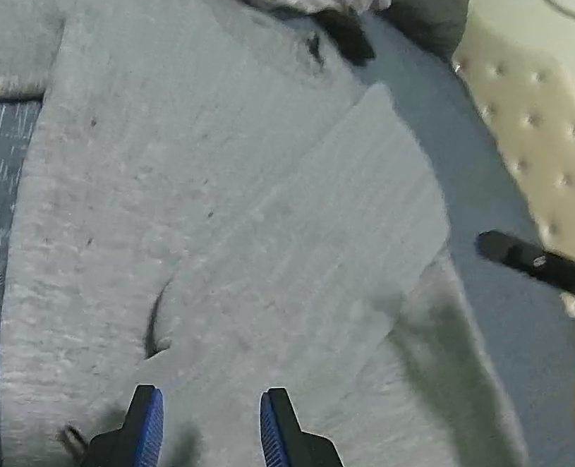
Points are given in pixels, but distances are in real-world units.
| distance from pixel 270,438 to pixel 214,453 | 9.1cm |
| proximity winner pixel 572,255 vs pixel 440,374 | pixel 440,374 |
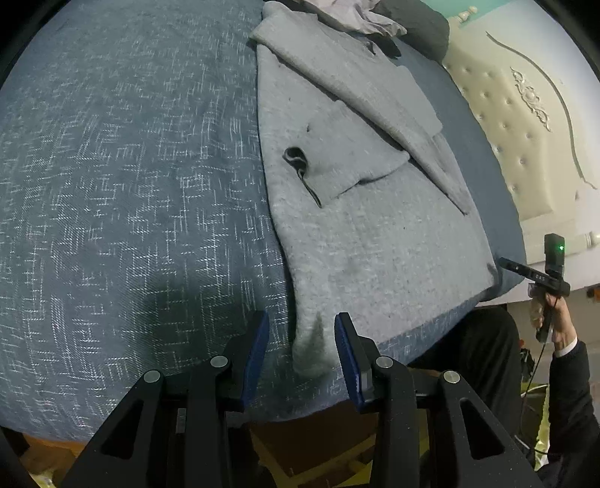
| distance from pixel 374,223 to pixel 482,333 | 36.2cm |
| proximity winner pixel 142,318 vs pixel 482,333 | pixel 142,318 |
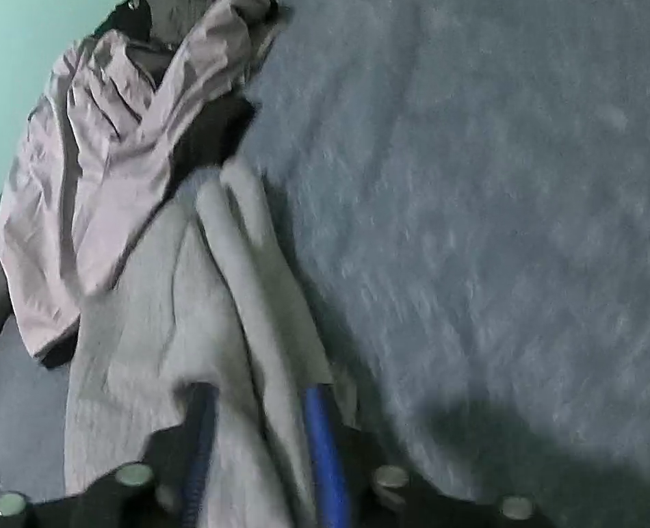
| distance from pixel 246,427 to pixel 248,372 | 3.4cm |
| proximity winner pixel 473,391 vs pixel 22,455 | pixel 473,391 |
